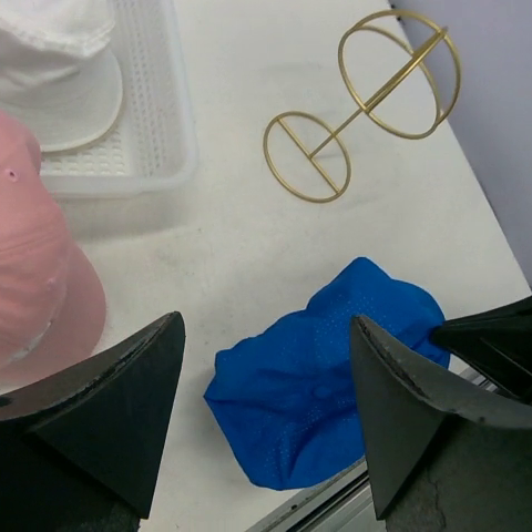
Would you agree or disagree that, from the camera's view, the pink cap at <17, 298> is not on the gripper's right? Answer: agree
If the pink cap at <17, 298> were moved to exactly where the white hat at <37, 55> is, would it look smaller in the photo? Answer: yes
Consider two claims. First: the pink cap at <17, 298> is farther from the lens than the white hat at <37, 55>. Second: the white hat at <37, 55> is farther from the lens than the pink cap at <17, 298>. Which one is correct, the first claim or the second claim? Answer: the second claim
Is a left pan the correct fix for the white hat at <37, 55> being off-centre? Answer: yes
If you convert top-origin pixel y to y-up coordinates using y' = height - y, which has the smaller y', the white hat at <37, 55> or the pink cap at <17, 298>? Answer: the pink cap
